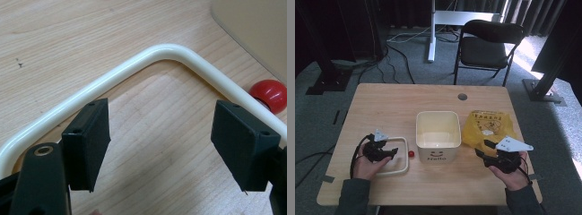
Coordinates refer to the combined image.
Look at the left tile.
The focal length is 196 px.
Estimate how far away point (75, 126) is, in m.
0.069
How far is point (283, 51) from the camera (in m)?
0.143
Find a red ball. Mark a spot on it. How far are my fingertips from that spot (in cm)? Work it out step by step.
Where the fingertips would meet: at (159, 120), depth ≈ 11.4 cm
Red ball: at (272, 95), depth ≈ 12.7 cm
Ahead = object depth − fingertip depth = 12.7 − 11.4 = 1.3 cm
Right of the fingertips ≈ 7.5 cm
Down from the fingertips ≈ -1.6 cm
Straight-line distance = √(ahead² + right² + down²) = √(1.3² + 7.5² + (-1.6)²) = 7.8 cm
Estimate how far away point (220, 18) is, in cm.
17.5
